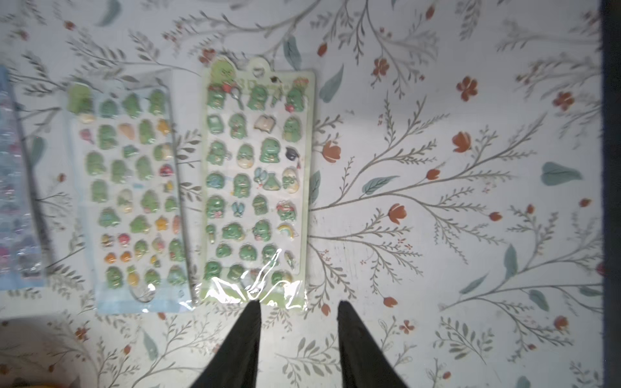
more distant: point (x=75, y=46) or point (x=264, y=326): point (x=75, y=46)
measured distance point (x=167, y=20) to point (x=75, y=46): 9 cm
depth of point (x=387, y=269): 19 cm
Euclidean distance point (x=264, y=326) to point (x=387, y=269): 14 cm
